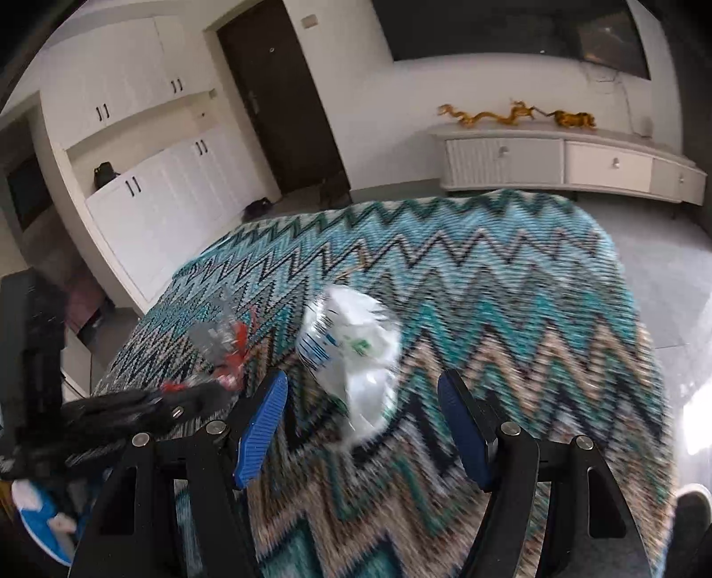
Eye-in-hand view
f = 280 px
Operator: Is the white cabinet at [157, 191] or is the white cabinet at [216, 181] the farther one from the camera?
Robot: the white cabinet at [216, 181]
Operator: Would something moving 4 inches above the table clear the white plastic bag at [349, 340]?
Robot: yes
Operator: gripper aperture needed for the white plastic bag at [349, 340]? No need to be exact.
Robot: 2 inches
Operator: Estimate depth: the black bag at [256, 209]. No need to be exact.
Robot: 86 inches
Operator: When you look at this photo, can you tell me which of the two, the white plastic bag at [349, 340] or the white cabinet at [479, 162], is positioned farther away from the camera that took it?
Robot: the white cabinet
